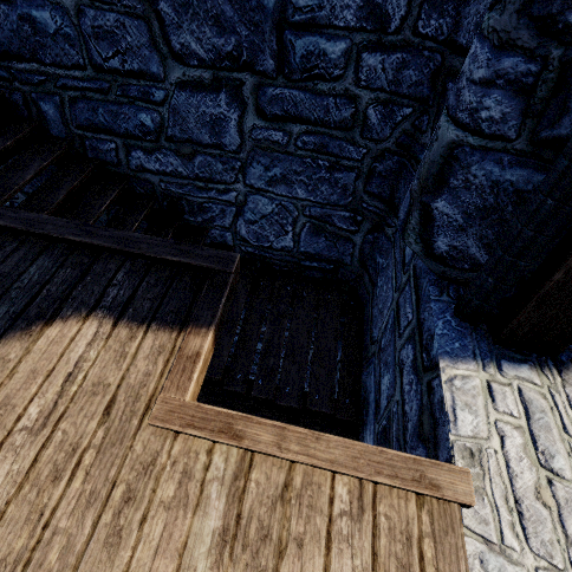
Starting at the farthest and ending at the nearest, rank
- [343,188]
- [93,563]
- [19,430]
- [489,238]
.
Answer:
[343,188] → [489,238] → [19,430] → [93,563]

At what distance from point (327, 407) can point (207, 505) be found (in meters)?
2.44

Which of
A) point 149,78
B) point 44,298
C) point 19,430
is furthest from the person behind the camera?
point 149,78

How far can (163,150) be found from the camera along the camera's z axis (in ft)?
13.5

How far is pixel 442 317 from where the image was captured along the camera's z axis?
8.33 ft

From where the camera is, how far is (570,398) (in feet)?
7.37

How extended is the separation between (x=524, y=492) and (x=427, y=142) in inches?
103

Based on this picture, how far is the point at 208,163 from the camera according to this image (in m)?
4.15

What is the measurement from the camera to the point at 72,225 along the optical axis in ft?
8.42

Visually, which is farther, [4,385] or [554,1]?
[4,385]

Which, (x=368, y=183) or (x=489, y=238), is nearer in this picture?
(x=489, y=238)

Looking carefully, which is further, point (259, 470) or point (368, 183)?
point (368, 183)

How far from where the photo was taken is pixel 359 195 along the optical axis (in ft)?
13.7

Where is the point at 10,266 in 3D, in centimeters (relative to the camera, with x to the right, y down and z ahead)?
(-181, -13, 234)

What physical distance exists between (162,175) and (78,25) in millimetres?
1622

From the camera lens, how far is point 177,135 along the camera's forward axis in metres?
3.94

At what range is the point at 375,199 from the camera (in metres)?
4.10

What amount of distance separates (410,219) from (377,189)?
1593 millimetres

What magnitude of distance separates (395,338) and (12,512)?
2.74 m

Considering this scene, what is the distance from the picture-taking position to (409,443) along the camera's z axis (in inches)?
99.9

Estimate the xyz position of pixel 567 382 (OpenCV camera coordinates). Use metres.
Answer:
(1.59, 0.54, 2.32)

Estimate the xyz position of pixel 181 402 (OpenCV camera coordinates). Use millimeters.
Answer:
(-526, 572, 1877)

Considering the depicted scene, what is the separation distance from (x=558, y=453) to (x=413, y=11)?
309 centimetres
